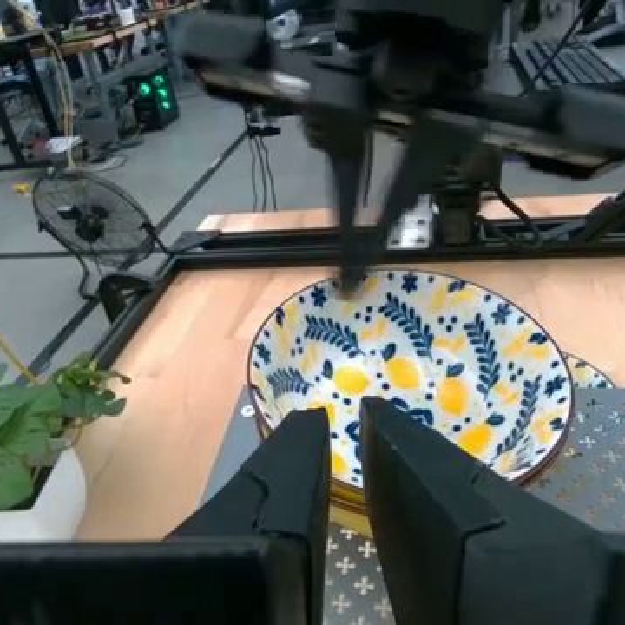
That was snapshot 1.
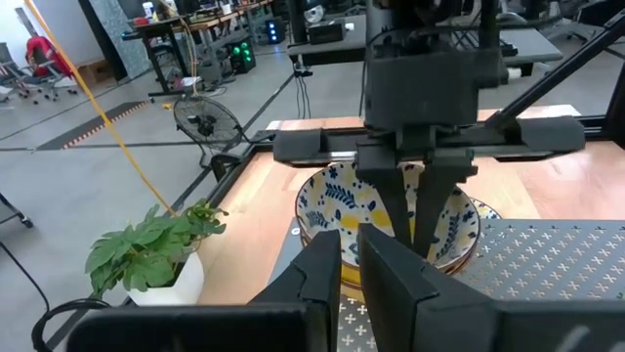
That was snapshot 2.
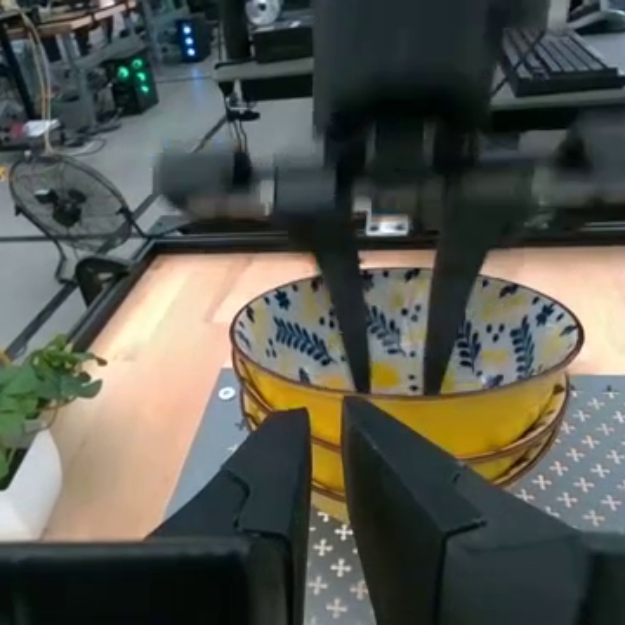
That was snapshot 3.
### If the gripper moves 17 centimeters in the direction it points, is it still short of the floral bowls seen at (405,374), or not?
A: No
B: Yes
A

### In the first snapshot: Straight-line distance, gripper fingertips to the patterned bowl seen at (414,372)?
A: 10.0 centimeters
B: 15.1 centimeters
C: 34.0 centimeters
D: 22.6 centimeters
B

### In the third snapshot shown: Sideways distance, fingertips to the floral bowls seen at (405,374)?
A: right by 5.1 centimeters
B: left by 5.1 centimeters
A

